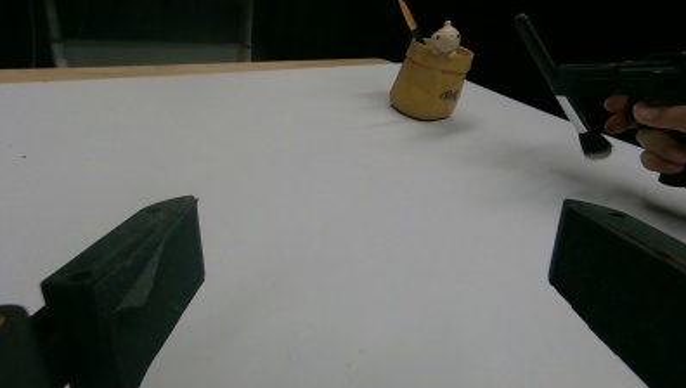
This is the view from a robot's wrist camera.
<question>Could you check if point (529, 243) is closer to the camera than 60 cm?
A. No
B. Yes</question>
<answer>B</answer>
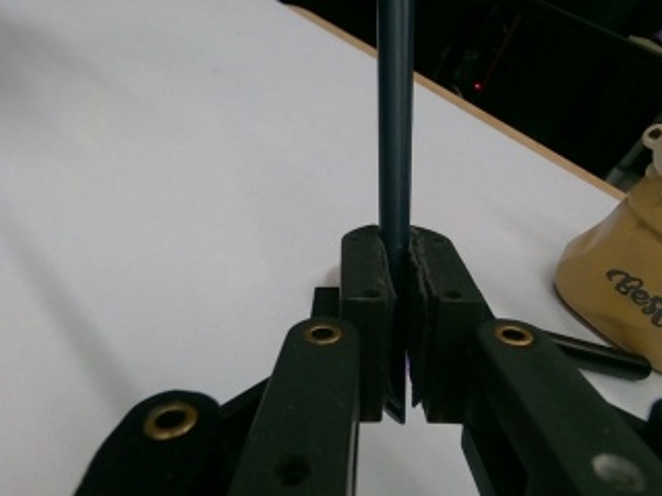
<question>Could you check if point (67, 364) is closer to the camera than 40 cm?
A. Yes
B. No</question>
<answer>A</answer>
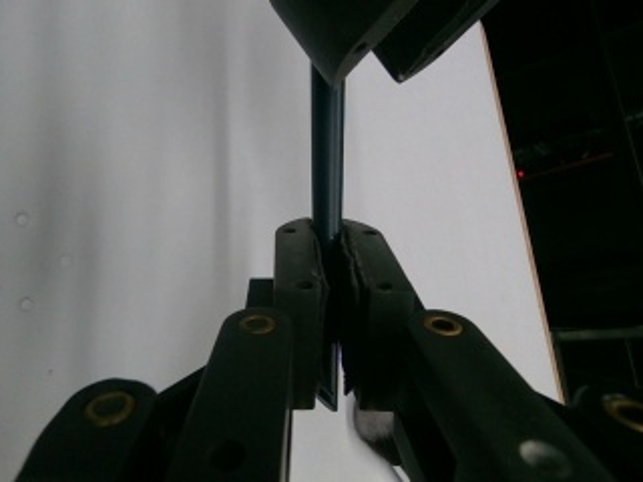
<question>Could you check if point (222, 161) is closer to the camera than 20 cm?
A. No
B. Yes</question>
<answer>B</answer>
